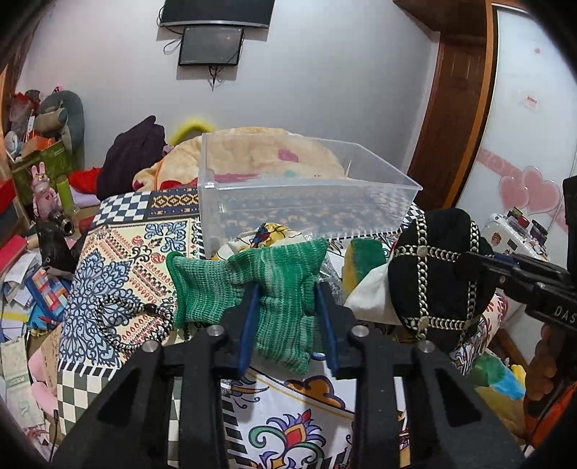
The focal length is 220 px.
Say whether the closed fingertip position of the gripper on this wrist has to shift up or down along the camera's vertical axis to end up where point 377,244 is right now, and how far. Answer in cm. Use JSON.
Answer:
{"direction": "up", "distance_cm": 2.4}

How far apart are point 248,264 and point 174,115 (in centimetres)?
158.9

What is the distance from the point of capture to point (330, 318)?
0.089 m

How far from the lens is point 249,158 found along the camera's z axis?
12.15 inches

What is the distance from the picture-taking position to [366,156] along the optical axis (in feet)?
1.098

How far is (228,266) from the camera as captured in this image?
0.122m

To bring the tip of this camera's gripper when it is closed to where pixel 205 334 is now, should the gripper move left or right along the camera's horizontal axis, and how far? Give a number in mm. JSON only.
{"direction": "left", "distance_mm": 31}

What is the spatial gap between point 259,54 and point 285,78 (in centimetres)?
26.8

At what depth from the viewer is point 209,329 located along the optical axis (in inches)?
3.05

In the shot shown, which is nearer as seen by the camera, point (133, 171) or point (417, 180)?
point (133, 171)

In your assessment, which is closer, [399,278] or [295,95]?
[399,278]

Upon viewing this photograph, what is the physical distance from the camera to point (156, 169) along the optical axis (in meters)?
0.636

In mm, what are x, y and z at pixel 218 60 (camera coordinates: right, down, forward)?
(-455, -1107, 1054)

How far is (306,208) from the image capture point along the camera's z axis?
206 mm

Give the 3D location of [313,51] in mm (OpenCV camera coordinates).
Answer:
(179, -1357, 1241)

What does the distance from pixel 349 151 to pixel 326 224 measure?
0.632 ft

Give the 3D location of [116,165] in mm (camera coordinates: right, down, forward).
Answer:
(-629, -245, 598)

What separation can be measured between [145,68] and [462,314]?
178.3cm

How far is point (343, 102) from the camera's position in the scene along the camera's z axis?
62.52 inches

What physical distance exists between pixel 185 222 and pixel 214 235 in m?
0.073

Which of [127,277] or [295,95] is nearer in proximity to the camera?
[127,277]

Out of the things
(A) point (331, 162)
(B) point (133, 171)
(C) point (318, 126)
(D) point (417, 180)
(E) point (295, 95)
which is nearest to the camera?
(A) point (331, 162)

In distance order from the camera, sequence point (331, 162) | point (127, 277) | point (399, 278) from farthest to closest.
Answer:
1. point (331, 162)
2. point (127, 277)
3. point (399, 278)

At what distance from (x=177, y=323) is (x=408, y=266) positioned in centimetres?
15.9

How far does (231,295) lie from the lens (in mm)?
121

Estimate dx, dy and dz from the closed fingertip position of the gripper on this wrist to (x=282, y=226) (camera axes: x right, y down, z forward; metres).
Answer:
(-0.005, -0.040, 0.040)

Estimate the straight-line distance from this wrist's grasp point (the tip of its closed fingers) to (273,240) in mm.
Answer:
45
